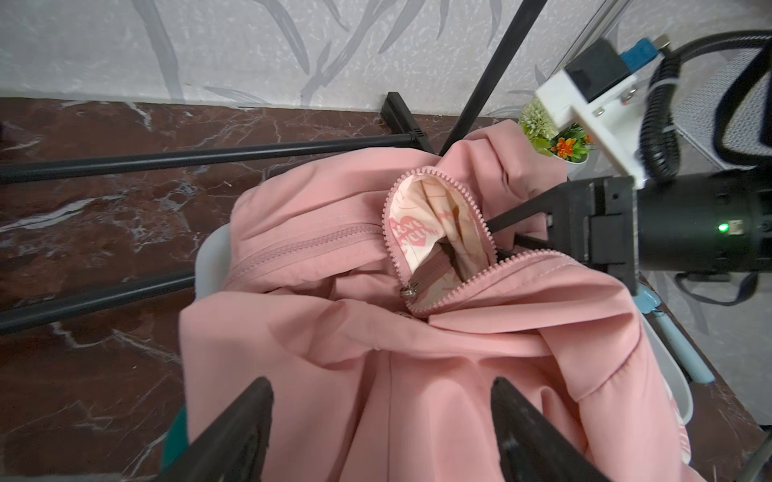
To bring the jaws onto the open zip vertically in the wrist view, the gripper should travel 0.6 inches up.
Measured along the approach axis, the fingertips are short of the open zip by 4.6 inches.
